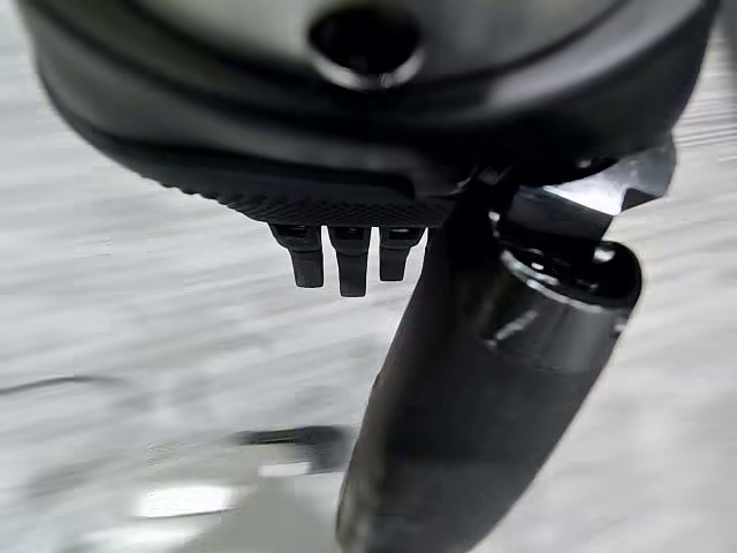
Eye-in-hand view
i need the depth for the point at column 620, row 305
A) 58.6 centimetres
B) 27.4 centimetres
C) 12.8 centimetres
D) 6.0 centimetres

D) 6.0 centimetres

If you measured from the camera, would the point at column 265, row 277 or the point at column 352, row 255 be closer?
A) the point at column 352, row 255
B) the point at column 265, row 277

A) the point at column 352, row 255

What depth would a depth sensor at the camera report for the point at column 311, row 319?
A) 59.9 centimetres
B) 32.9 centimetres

A) 59.9 centimetres

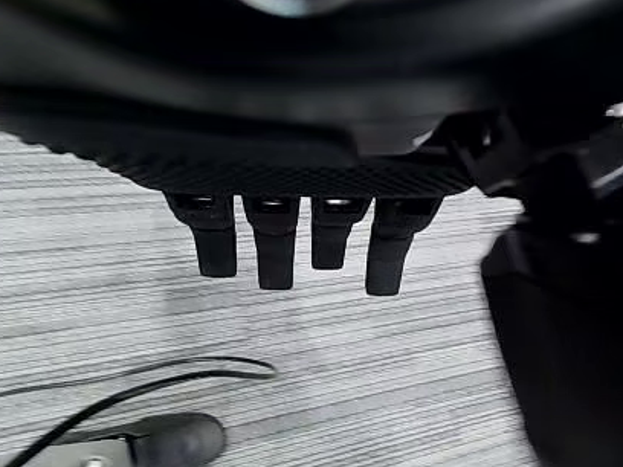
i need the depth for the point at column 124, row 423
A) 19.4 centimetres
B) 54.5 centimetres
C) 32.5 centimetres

B) 54.5 centimetres

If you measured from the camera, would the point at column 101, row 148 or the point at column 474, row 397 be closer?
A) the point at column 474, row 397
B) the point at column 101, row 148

B) the point at column 101, row 148

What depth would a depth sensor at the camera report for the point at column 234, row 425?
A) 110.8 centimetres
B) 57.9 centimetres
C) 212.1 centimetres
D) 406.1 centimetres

B) 57.9 centimetres

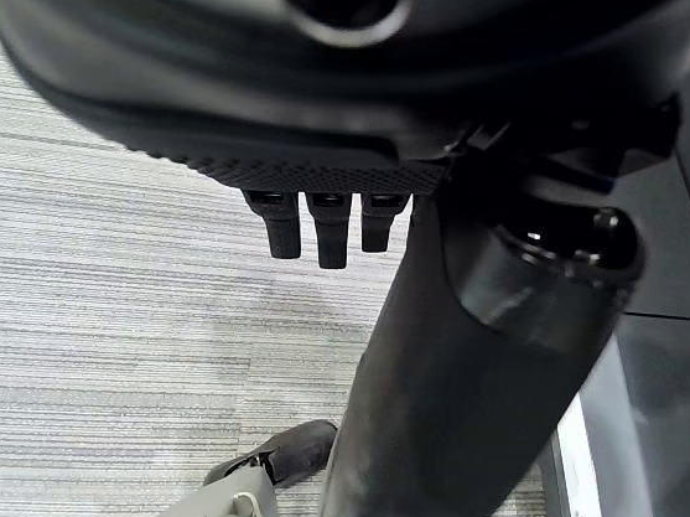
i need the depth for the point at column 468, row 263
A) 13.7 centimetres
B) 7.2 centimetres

B) 7.2 centimetres

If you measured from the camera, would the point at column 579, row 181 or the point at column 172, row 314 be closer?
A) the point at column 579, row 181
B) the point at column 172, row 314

A) the point at column 579, row 181

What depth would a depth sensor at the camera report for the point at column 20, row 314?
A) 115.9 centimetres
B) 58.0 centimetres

B) 58.0 centimetres

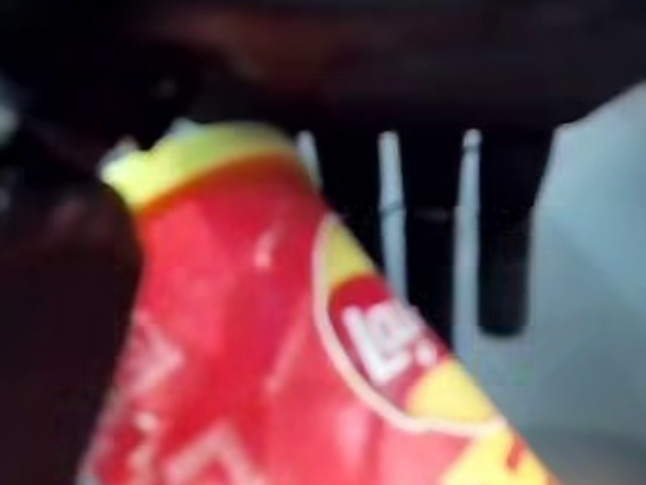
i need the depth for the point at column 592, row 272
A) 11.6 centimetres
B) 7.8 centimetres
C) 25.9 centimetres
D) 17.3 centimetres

C) 25.9 centimetres

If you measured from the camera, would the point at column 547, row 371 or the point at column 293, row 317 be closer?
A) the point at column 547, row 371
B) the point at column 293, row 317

B) the point at column 293, row 317

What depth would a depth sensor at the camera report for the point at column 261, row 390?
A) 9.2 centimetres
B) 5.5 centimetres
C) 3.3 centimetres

A) 9.2 centimetres

